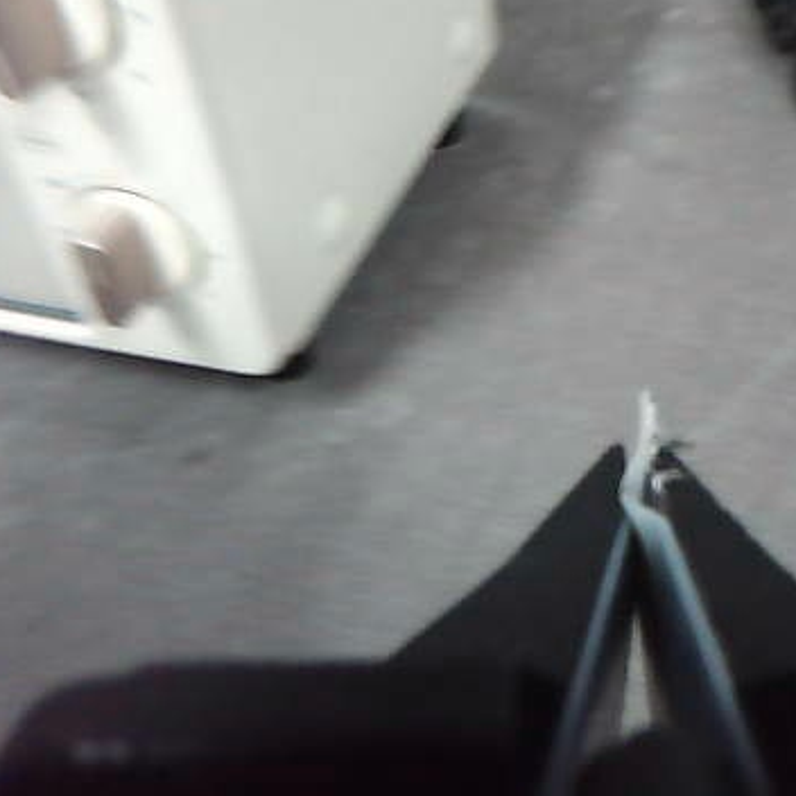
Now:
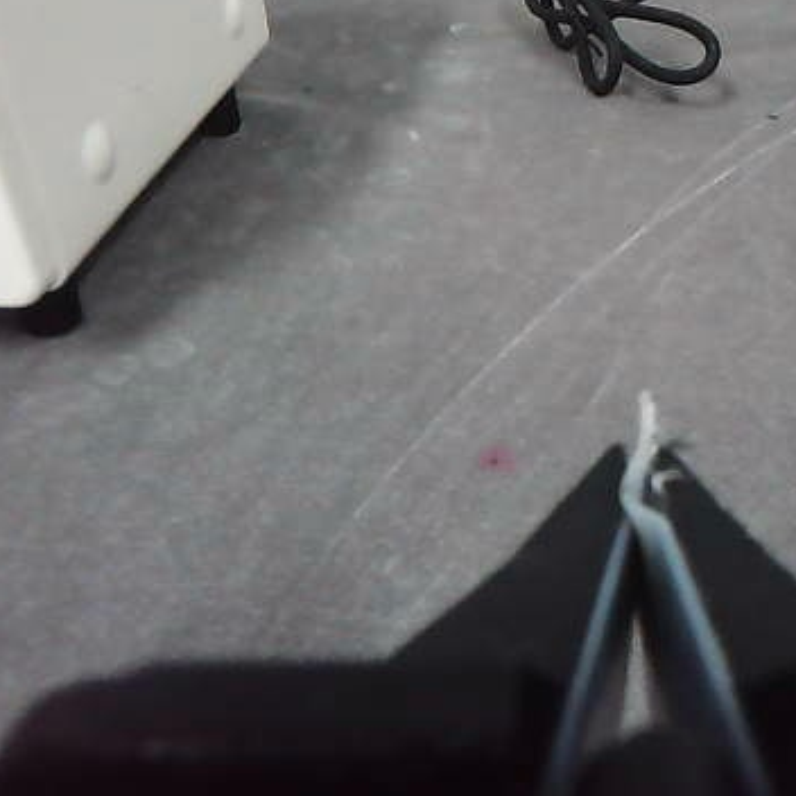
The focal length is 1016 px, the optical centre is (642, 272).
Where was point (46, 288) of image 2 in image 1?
[283, 356]
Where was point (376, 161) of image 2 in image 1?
[583, 190]
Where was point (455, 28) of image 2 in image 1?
[671, 15]
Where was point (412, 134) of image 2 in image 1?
[619, 158]
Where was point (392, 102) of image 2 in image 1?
[602, 114]
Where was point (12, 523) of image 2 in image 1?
[246, 590]
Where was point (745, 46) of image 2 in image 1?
out of view
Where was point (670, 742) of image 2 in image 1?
on the gripper
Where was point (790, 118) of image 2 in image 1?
out of view
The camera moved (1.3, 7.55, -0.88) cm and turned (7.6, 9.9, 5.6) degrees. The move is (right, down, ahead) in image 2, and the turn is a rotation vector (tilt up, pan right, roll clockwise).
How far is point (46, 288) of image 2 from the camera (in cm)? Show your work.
Same point in image 1: (283, 356)
Lens distortion: small
With the camera's turn undone = (283, 356) rotated by (-7.6, -9.9, -5.6) degrees = (77, 555)
Shift in y = 555 - 288 = 267 px
Pixels from centre = 555 - 272 = 283 px
Depth = (focal length * move down - pixels from centre * move ahead) / shift = (1016 * 7.55 - 283 * (-0.88)) / 267 = (7670.8 - (-249.04)) / 267 = 7919.84 / 267 = 29.7 cm
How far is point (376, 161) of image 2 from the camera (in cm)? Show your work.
Same point in image 1: (583, 190)
Lens distortion: small
With the camera's turn undone = (583, 190) rotated by (-7.6, -9.9, -5.6) degrees = (402, 340)
Shift in y = 340 - 161 = 179 px
Pixels from centre = 340 - 272 = 68 px
Depth = (focal length * move down - pixels from centre * move ahead) / shift = (1016 * 7.55 - 68 * (-0.88)) / 179 = (7670.8 - (-59.84)) / 179 = 7730.64 / 179 = 43.2 cm
